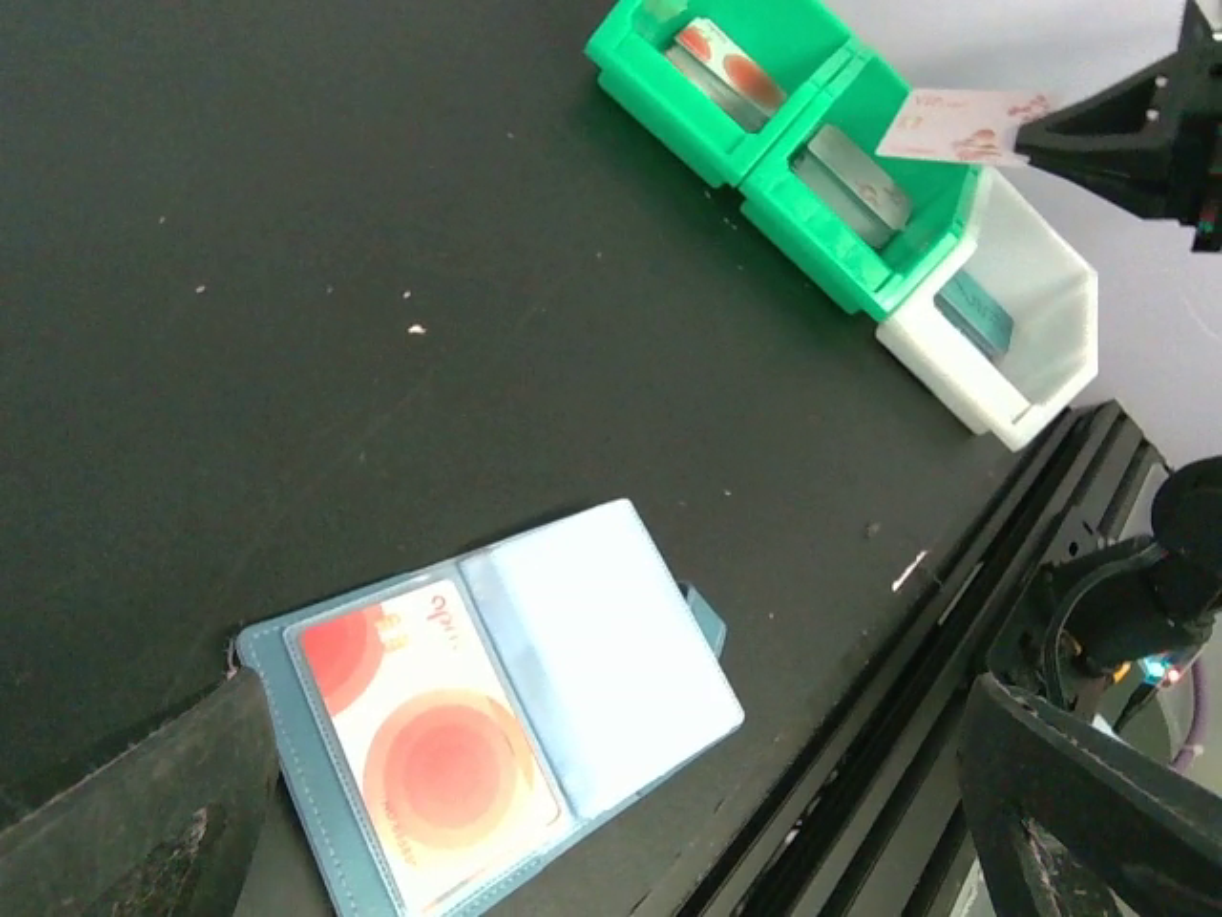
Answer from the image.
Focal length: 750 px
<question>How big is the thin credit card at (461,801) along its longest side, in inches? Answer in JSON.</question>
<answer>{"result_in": 3.5}</answer>
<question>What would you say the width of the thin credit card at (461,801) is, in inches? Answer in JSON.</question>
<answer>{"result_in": 2.1}</answer>
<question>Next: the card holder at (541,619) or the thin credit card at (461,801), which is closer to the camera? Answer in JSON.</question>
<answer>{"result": "thin credit card"}</answer>
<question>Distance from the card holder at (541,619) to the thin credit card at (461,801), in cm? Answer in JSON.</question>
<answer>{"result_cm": 6.4}</answer>
